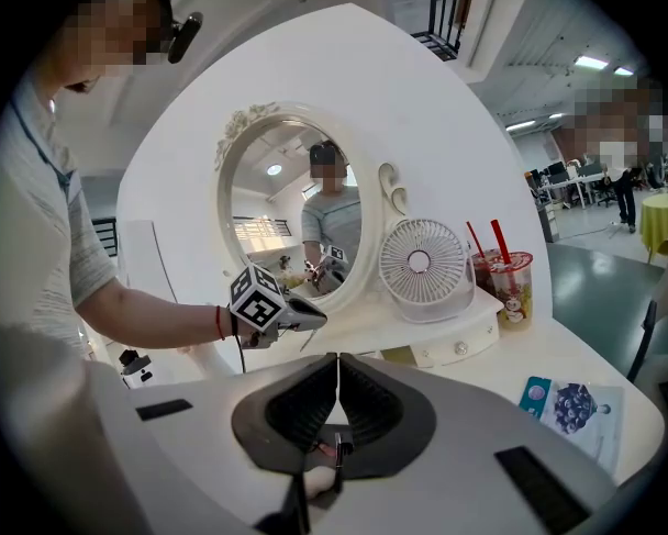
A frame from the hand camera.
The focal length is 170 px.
| deeper of the spot at pixel x=201, y=156 and the spot at pixel x=396, y=285 | spot at pixel x=201, y=156 |
| depth of the spot at pixel x=347, y=336 (inches) | 15.2 |
| the spot at pixel x=330, y=366 distance to camera (inches) | 3.6 |
